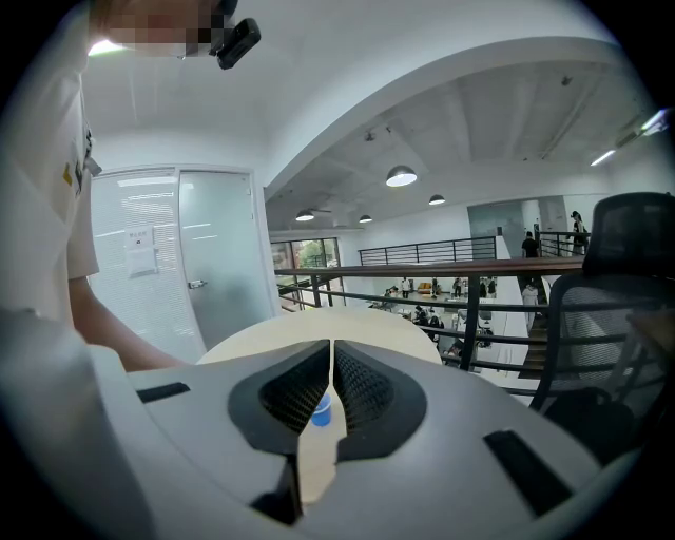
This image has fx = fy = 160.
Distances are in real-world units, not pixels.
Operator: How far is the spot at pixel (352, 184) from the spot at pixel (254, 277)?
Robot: 4.54 meters.
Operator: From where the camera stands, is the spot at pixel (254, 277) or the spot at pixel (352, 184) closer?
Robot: The spot at pixel (254, 277).
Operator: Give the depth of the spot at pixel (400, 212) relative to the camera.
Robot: 6.12 meters.
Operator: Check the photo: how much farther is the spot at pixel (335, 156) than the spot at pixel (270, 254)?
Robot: 1.52 meters.
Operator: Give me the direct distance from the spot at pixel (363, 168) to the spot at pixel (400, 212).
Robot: 2.75 meters.
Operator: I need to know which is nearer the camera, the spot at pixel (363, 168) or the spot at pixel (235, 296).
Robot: The spot at pixel (235, 296).
